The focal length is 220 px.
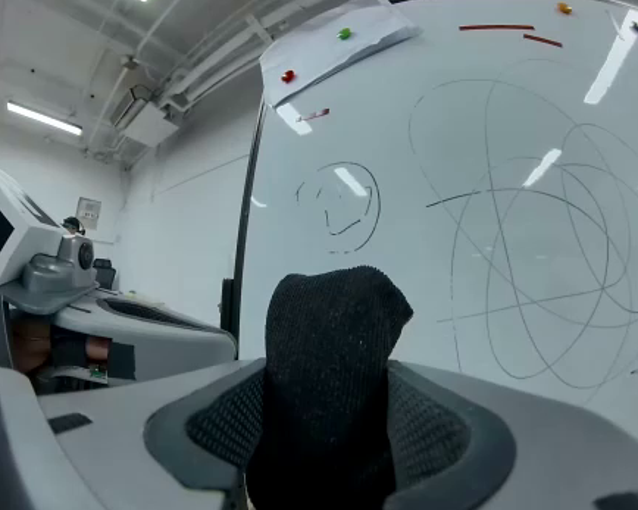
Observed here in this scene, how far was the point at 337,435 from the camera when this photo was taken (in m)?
0.09

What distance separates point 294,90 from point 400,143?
0.25 metres

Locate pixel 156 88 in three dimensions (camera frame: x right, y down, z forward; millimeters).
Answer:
(-1925, -1936, 1905)

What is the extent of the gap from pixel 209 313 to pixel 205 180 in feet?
4.24

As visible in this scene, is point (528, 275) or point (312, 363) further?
point (528, 275)

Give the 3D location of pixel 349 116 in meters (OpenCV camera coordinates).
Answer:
(0.044, -0.209, 0.300)

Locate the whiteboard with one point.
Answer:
[562,171]

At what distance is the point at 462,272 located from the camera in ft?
0.68

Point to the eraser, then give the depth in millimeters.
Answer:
(330, 393), 89 millimeters

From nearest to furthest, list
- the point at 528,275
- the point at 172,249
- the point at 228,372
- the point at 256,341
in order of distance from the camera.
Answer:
the point at 228,372
the point at 528,275
the point at 256,341
the point at 172,249

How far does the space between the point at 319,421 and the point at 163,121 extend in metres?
3.27

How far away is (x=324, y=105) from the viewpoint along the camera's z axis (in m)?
0.33

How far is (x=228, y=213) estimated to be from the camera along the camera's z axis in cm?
174.2

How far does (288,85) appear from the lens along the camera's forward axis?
0.37 metres

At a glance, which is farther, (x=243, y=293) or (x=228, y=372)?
(x=243, y=293)

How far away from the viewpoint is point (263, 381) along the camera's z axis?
0.10 m

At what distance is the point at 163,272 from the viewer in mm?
2223

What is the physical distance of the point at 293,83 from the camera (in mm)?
370

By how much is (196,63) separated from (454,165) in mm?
2641
